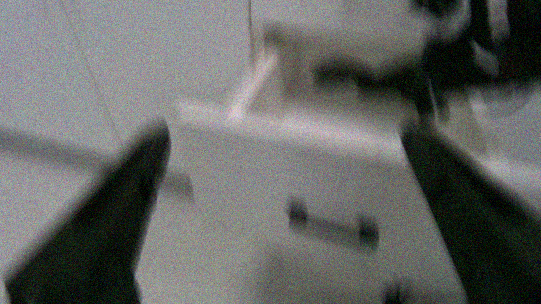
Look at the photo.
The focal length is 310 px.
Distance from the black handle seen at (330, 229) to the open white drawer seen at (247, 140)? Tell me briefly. Estimated: 138 mm.
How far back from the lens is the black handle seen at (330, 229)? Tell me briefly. About 348 mm from the camera.
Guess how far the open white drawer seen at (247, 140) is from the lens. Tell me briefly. The open white drawer seen at (247, 140) sits about 318 mm away.
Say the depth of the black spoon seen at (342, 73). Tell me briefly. Roughly 351 mm from the viewpoint.
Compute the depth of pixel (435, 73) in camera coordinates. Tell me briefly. Roughly 298 mm.
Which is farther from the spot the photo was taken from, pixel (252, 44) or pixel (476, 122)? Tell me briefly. My answer is pixel (252, 44).
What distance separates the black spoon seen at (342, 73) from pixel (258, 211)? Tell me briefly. I'd say 196 mm.
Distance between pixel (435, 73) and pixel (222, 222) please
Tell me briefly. About 310 mm apart.
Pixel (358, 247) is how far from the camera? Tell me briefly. It's 379 mm away.
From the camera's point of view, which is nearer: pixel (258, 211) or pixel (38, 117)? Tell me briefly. Looks like pixel (258, 211).
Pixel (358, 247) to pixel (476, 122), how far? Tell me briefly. roughly 219 mm
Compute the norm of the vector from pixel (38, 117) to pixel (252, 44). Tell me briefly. About 667 mm.
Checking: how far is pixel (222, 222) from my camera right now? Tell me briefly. Approximately 424 mm.
